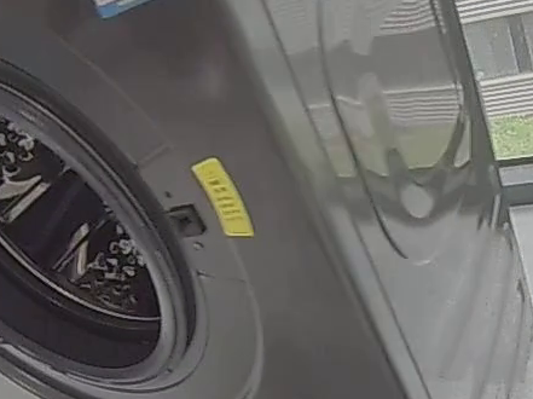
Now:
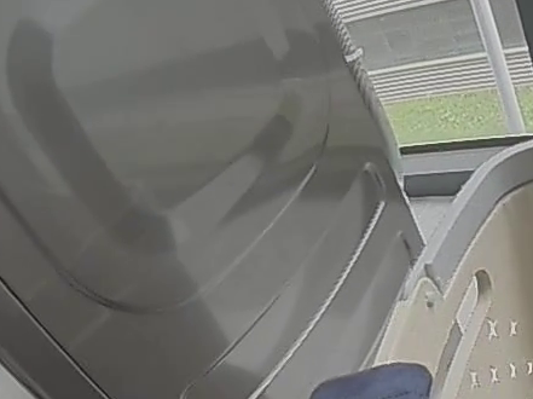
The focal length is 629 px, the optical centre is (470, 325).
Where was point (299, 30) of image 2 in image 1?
[457, 54]
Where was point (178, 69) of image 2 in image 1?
[416, 74]
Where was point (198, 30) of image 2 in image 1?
[421, 45]
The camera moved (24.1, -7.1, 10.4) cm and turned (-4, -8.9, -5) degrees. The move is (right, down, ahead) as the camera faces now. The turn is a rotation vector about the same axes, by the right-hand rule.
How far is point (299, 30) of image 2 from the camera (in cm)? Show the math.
Same point in image 1: (457, 54)
Lens distortion: too large to triangulate
Depth ≈ 46.9 cm
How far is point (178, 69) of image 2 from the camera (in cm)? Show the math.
Same point in image 1: (416, 74)
Lens distortion: too large to triangulate
Depth ≈ 37.1 cm
